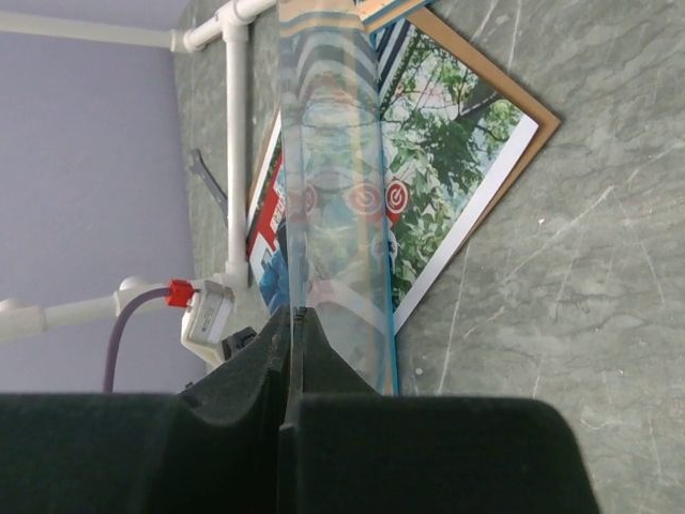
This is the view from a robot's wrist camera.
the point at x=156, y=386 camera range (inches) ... 34
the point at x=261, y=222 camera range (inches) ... 24
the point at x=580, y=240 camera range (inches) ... 11
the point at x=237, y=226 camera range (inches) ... 25
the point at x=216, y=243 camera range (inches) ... 31
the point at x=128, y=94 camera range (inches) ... 34
